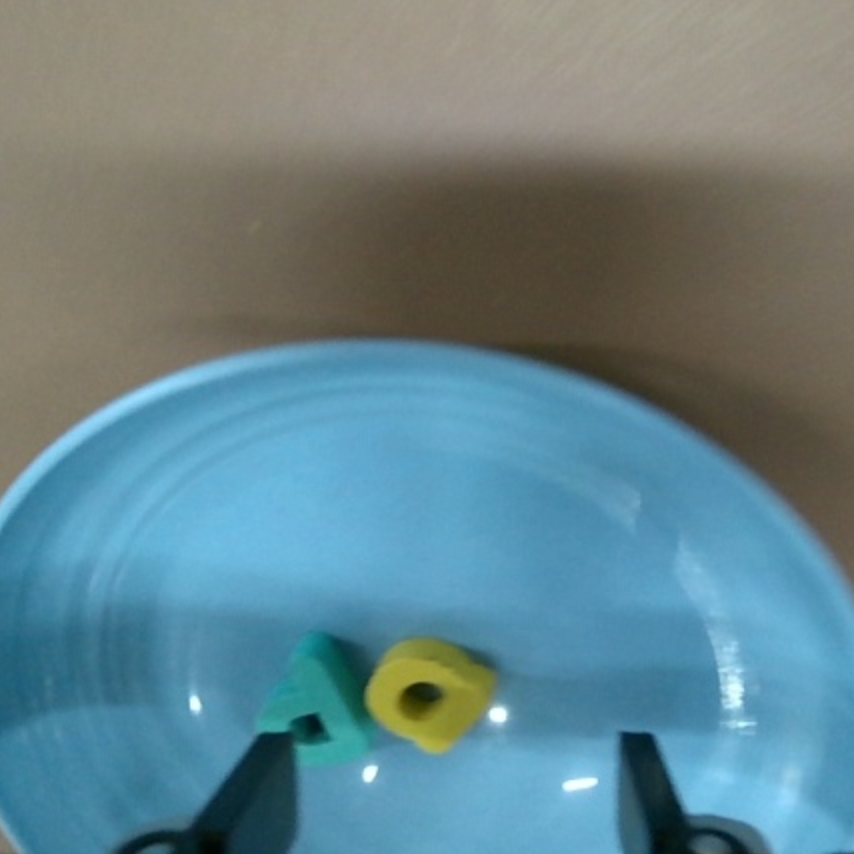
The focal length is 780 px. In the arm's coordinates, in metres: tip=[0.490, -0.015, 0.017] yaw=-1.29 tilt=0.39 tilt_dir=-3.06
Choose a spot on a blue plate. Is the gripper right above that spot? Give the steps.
Blue plate: pixel (659, 505)
Going straight down, the gripper lands at: (460, 734)
Offset right in the image ≈ 0.041 m
Offset up in the image ≈ 0.054 m
Image right, in the arm's axes = (cos(yaw), sin(yaw)) = (cos(-1.29), sin(-1.29)) = (0.277, -0.961)
Image up, in the arm's axes = (-sin(yaw), cos(yaw)) = (0.961, 0.277)
Move = offset right * image right + offset up * image up = 0.041 * (0.277, -0.961) + 0.054 * (0.961, 0.277) = (0.063, -0.024) m
New position = tip + move = (0.490, -0.015) + (0.063, -0.024) = (0.553, -0.039) m
Distance to move = sqrt(0.063^2 + (-0.024)^2) = 0.067 m
Lined up (within 0.02 m)? 0.067 >= 0.02, so no
